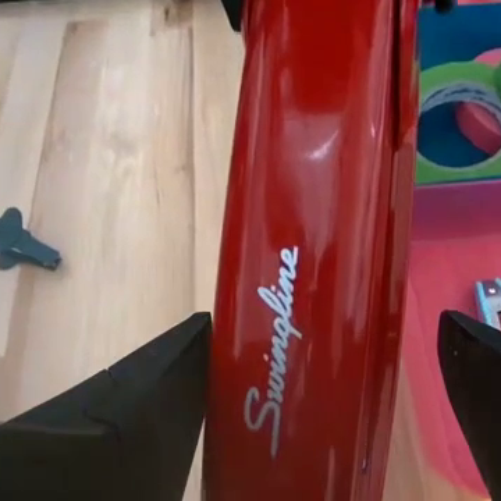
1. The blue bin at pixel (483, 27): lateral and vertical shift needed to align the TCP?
6.4 in to the right, 4.1 in up.
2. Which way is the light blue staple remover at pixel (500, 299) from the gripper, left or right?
Right.
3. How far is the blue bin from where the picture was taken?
15.6 in.
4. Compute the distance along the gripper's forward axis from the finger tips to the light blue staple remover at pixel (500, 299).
7.5 in.
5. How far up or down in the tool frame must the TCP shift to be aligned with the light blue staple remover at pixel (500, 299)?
3.4 in down.
